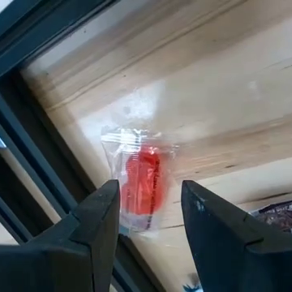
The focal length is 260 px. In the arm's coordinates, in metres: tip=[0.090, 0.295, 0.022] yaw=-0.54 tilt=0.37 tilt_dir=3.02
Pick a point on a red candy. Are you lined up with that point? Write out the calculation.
Red candy: at (142, 186)
Spot straight below the gripper: (171, 154)
Offset right in the picture ≈ -0.013 m
Offset up in the picture ≈ -0.018 m
Picture right, in the arm's axes = (cos(yaw), sin(yaw)) = (cos(-0.54), sin(-0.54)) = (0.858, -0.514)
Picture up, in the arm's axes = (-sin(yaw), cos(yaw)) = (0.514, 0.858)
Move = offset right × picture right + offset up × picture up = -0.013 × (0.858, -0.514) + (-0.018) × (0.514, 0.858) = (-0.020, -0.009) m
New position = tip + move = (0.090, 0.295) + (-0.020, -0.009) = (0.070, 0.286) m
Length of the move = √((-0.020)² + (-0.009)²) = 0.022 m
Lined up (within 0.02 m)? 0.022 ≥ 0.02, so no
